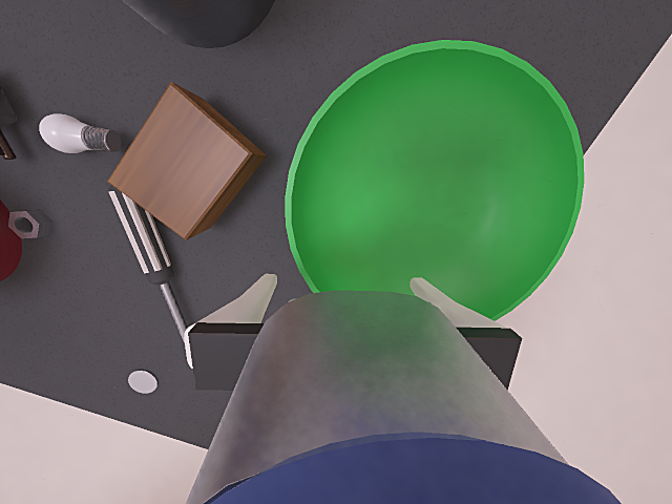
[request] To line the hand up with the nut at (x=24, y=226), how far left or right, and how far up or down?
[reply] 192 mm to the left / 19 mm up
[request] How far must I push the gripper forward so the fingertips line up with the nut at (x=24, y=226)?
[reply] 46 mm
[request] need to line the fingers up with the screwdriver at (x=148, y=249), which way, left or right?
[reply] left
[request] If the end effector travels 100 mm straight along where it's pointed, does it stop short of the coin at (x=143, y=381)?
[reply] nope
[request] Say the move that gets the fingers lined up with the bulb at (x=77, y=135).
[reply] 136 mm to the left / 69 mm up
